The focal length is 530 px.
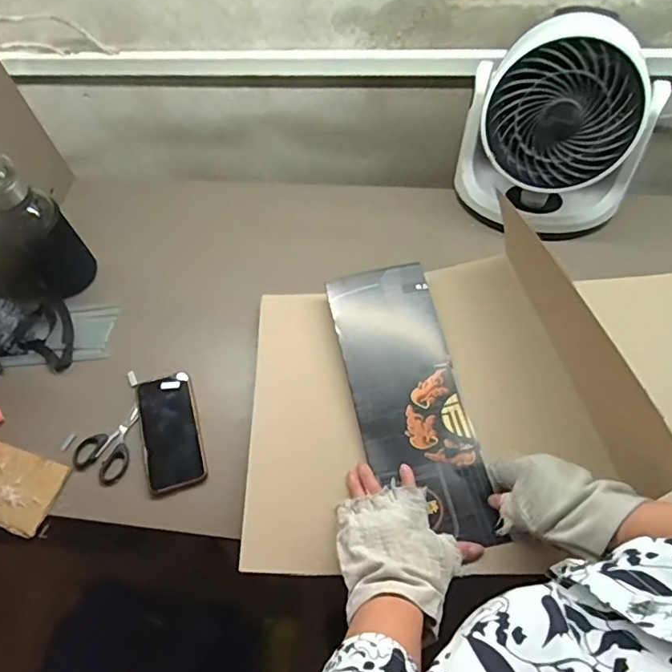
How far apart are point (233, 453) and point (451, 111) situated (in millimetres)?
650

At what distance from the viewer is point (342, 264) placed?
0.848m

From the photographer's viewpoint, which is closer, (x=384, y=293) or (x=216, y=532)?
(x=216, y=532)

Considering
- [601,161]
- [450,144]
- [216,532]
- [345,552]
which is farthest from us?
[450,144]

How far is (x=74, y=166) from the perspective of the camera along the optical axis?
109.9 centimetres

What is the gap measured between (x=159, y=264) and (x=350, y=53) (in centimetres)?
44.6

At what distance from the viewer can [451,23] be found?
2.684 feet

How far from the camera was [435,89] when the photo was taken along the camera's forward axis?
858 mm

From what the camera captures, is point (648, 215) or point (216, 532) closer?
point (216, 532)

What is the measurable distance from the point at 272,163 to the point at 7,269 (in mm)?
534

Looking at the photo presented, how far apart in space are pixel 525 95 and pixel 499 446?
47.2 cm

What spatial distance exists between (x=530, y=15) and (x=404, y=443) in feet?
2.049

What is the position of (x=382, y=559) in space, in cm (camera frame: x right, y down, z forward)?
(4.7, 22.6, 52.2)

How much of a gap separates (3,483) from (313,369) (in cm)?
44.7

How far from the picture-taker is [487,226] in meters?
0.870

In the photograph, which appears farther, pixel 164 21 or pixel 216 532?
pixel 164 21

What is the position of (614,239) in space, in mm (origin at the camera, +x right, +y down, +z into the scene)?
(459, -157, 889)

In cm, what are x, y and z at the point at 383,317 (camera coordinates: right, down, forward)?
(6.6, -2.5, 74.2)

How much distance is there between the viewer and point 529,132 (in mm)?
732

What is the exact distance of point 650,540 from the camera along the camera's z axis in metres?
0.325

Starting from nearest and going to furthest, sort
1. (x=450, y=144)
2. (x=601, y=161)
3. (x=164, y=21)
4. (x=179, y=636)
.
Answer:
(x=601, y=161) → (x=164, y=21) → (x=450, y=144) → (x=179, y=636)

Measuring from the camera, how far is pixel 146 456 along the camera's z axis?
0.697 m

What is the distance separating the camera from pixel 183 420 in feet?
2.336
